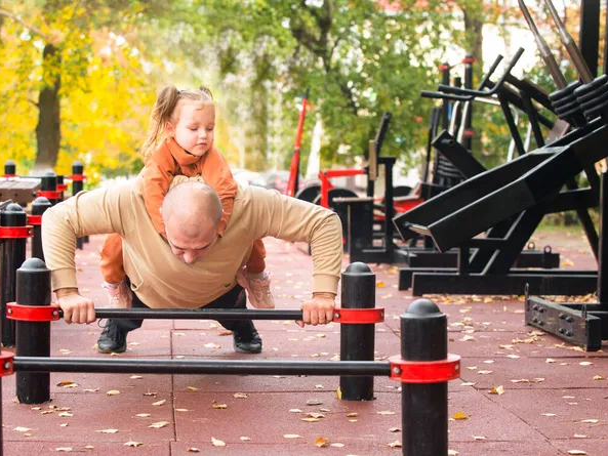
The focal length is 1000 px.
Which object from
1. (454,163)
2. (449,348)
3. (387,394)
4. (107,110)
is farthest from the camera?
(107,110)

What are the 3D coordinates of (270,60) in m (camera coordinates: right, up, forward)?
(-0.75, 3.70, 22.08)

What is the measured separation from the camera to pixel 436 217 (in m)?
7.81

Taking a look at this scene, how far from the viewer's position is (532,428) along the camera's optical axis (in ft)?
13.9

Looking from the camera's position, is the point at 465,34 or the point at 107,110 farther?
the point at 107,110

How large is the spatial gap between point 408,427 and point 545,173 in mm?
4164

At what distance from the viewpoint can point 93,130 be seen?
27216 millimetres

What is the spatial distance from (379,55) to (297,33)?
1979 mm

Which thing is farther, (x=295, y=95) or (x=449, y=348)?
(x=295, y=95)

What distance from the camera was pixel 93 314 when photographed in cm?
400

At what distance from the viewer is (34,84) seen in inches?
880

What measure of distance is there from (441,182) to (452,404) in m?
7.03

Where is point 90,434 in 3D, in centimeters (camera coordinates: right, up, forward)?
(-86, -83, 400)

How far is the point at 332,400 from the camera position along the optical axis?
4676mm

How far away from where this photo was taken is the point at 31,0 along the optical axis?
21.0 meters

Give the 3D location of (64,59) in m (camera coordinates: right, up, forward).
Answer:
(-5.22, 3.66, 21.67)

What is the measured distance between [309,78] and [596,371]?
16012mm

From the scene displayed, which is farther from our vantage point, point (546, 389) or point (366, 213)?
point (366, 213)

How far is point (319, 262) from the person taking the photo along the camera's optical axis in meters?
4.32

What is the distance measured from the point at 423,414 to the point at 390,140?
19.1 m

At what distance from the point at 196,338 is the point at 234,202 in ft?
7.20

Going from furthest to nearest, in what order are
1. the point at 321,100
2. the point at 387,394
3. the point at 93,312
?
the point at 321,100 > the point at 387,394 > the point at 93,312

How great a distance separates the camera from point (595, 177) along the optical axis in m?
7.85
